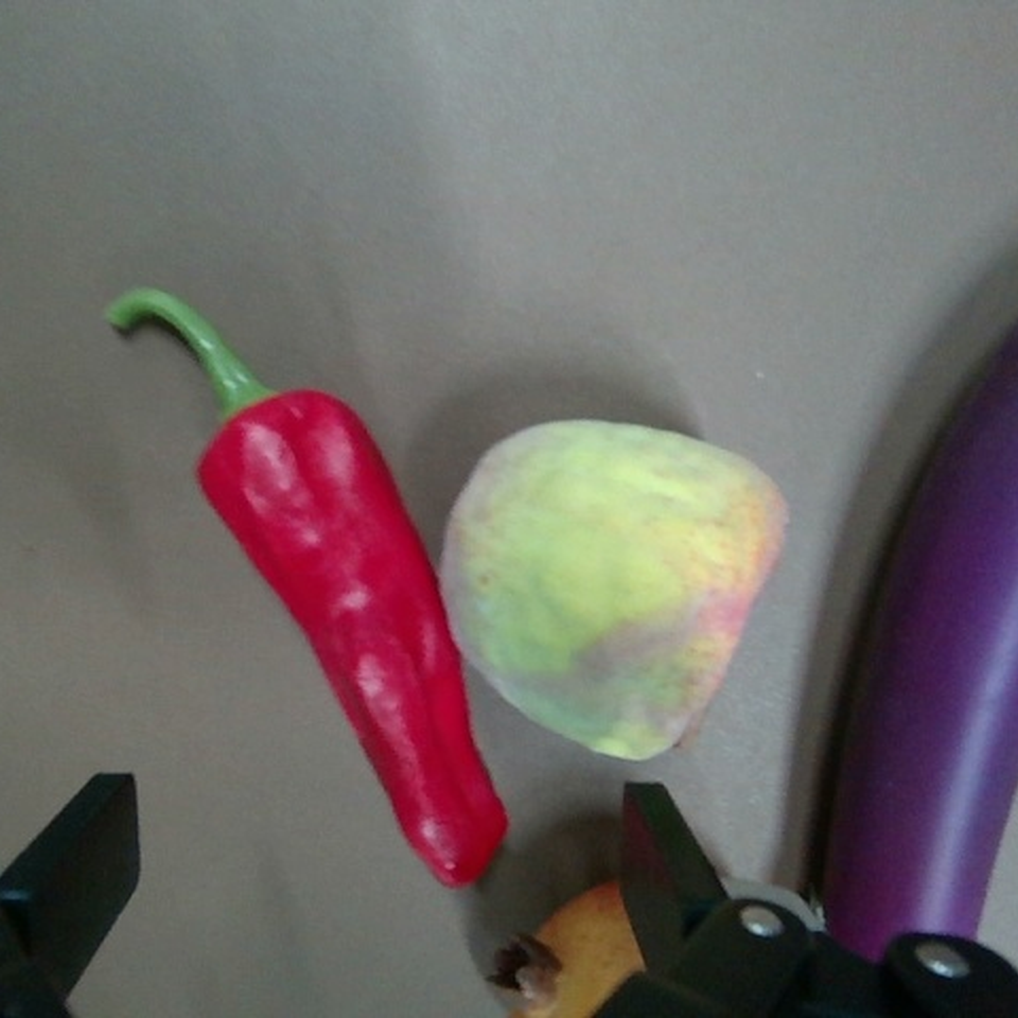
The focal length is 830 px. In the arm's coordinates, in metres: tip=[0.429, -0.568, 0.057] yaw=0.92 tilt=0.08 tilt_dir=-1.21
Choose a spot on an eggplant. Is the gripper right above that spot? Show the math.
Eggplant: at (999, 550)
Going straight down, the gripper lands at: (394, 763)
Offset right in the picture ≈ 0.137 m
Offset up in the picture ≈ 0.049 m
Picture right, in the arm's axes = (cos(yaw), sin(yaw)) = (cos(0.92), sin(0.92)) = (0.606, 0.796)
Picture up, in the arm's axes = (-sin(yaw), cos(yaw)) = (-0.796, 0.606)
Move = offset right × picture right + offset up × picture up = 0.137 × (0.606, 0.796) + 0.049 × (-0.796, 0.606) = (0.044, 0.139) m
Target = tip + move = (0.429, -0.568) + (0.044, 0.139) = (0.473, -0.429) m
Length of the move = √(0.044² + 0.139²) = 0.146 m
Lined up (within 0.02 m)? 0.146 ≥ 0.02, so no
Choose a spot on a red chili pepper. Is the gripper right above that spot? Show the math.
Red chili pepper: at (295, 478)
Going straight down, the gripper lands at: (394, 763)
Offset right in the picture ≈ -0.020 m
Offset up in the picture ≈ 0.068 m
Picture right, in the arm's axes = (cos(yaw), sin(yaw)) = (cos(0.92), sin(0.92)) = (0.606, 0.796)
Picture up, in the arm's axes = (-sin(yaw), cos(yaw)) = (-0.796, 0.606)
Move = offset right × picture right + offset up × picture up = -0.020 × (0.606, 0.796) + 0.068 × (-0.796, 0.606) = (-0.066, 0.025) m
Target = tip + move = (0.429, -0.568) + (-0.066, 0.025) = (0.363, -0.543) m
Length of the move = √((-0.066)² + 0.025²) = 0.071 m
Lined up (within 0.02 m)? 0.071 ≥ 0.02, so no
